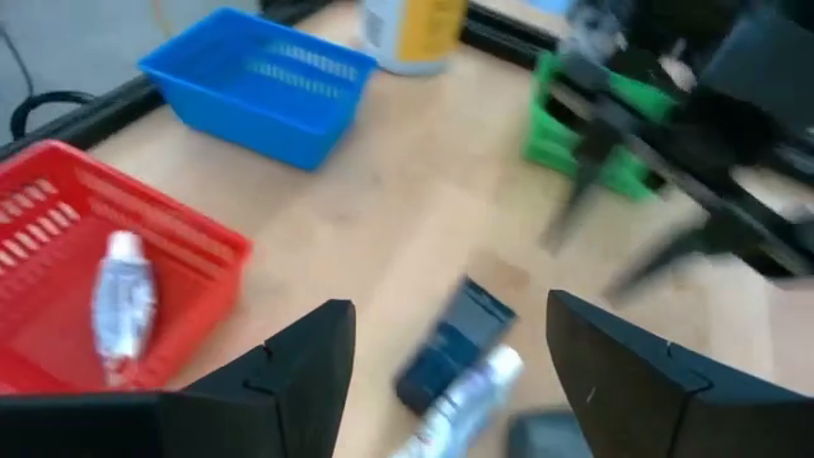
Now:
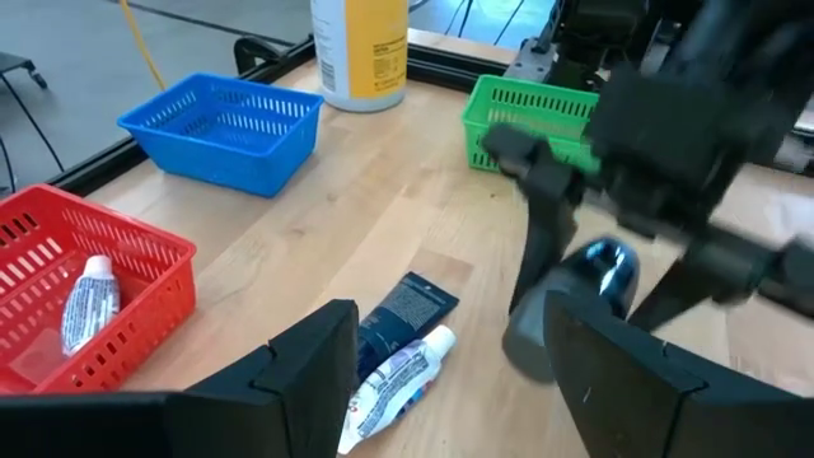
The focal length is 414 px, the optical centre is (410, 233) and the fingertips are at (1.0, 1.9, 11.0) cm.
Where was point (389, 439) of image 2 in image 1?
out of view
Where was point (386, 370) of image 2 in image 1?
[457, 398]
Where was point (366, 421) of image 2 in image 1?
[441, 454]
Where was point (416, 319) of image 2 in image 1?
[477, 335]
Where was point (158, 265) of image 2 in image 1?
[200, 253]
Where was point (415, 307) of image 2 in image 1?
[475, 320]
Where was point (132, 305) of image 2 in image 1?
[181, 302]
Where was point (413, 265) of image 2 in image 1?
[469, 270]
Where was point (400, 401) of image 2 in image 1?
[471, 432]
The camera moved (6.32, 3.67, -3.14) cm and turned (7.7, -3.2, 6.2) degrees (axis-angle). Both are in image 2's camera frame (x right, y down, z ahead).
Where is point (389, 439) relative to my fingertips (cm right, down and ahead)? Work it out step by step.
Same point in image 1: out of view, so can't triangulate
Depth by eye ≈ 23.6 cm
Right of the camera ≈ -1.2 cm
Down from the camera ≈ 11.9 cm
Offset = (right, down, depth) − fingertips = (-1.2, 11.9, 23.6) − (1.0, 1.9, 11.0) = (-2.2, 10.0, 12.6) cm
Is that point where the fingertips would close? no
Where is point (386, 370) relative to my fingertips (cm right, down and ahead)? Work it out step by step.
Same point in image 1: (457, 398)
Lens distortion: small
Corrected for the turn = (457, 398) rotated by (-7.7, 3.2, -6.2) degrees = (507, 460)
Disparity in x = 507 − 386 = 121 px
Pixels from centre = 507 − 410 = 97 px
Depth = (focal length × move right − pixels from centre × move ahead) ÷ disparity = (414 × 6.32 − 97 × (-3.14)) ÷ 121 = (2616.48 − (-304.58)) ÷ 121 = 2921.06 ÷ 121 = 24.1 cm
Right of the camera = (x − centre x) × depth ÷ focal length = (386 − 410) × 24.1 ÷ 414 = -1.4 cm
Down from the camera = (y − centre y) × depth ÷ focal length = (370 − 233) × 24.1 ÷ 414 = 8.0 cm
Offset = (right, down, depth) − fingertips = (-1.4, 8.0, 24.1) − (1.0, 1.9, 11.0) = (-2.4, 6.1, 13.1) cm
Is that point where the fingertips would close? no
